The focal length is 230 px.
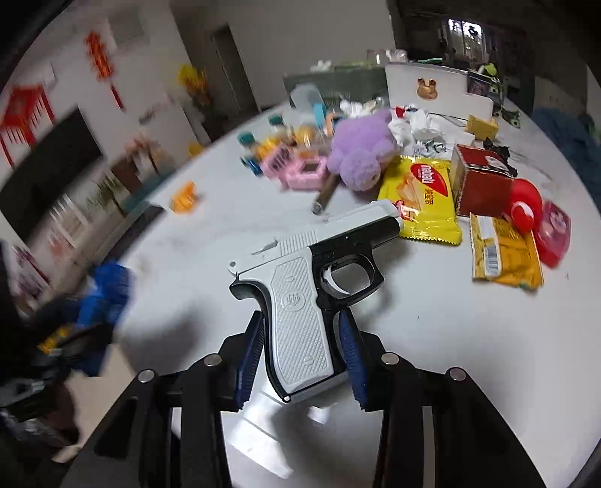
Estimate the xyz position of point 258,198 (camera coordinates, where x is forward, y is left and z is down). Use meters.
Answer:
(0.257, 0.050, -0.072)

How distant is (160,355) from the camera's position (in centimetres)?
15.5

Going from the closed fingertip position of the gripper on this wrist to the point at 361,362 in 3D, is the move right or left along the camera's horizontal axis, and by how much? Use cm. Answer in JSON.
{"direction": "right", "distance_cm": 2.1}

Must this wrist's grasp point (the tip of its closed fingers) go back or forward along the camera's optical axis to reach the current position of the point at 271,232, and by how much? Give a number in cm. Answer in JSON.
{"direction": "forward", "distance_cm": 8.5}

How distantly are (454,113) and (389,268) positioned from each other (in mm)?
418

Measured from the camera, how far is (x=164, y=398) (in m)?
0.061

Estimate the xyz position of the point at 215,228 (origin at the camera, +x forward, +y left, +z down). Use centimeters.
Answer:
(24.2, 9.7, -3.5)

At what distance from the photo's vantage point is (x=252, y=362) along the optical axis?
0.284 ft

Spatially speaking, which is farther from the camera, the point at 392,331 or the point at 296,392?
the point at 392,331

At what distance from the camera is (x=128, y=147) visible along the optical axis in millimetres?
1681

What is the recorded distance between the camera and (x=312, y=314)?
4.09 inches

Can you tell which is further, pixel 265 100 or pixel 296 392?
pixel 265 100

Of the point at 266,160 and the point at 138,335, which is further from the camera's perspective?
the point at 266,160

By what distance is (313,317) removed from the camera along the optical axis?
0.103m

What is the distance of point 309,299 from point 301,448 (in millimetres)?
88

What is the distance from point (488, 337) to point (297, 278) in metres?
0.130

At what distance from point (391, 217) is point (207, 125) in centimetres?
299.4

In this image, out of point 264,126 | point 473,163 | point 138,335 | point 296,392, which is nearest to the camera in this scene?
point 296,392

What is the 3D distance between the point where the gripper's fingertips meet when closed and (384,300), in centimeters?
5.7

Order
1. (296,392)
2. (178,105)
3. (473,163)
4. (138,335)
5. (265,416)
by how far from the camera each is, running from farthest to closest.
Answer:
1. (178,105)
2. (138,335)
3. (473,163)
4. (265,416)
5. (296,392)

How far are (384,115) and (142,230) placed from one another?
359 mm

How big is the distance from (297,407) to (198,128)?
3.062m

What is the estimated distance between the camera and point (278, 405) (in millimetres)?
118

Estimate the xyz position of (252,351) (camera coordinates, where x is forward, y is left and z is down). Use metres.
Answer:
(0.089, 0.021, 0.037)

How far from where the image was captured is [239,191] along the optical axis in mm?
280

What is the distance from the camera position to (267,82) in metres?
2.825

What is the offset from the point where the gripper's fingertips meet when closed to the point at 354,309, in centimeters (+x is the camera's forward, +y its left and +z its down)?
(1.9, -3.3, -0.4)
